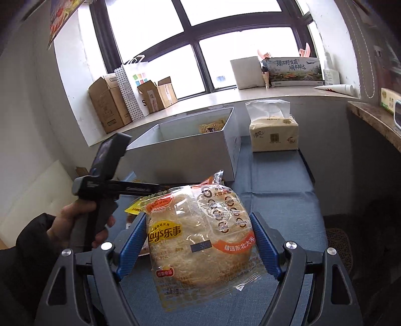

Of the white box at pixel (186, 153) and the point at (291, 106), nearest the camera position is the white box at pixel (186, 153).
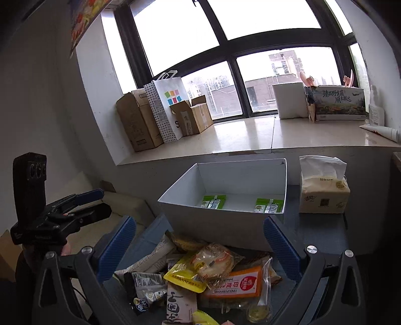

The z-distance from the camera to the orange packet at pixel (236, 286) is 0.190 metres.
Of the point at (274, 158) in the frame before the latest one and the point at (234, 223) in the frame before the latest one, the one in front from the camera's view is the point at (234, 223) in the frame before the latest one.
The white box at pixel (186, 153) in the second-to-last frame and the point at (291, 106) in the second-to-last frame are 0.377 metres apart.
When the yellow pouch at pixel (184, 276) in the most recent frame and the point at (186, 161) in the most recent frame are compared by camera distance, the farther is the point at (186, 161) in the most recent frame.
